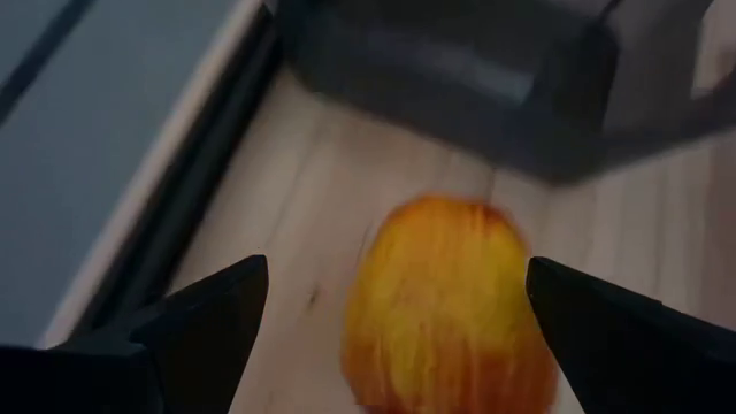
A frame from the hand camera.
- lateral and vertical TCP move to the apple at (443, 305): right: 0.4 in / down: 0.3 in
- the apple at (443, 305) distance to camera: 4.3 in
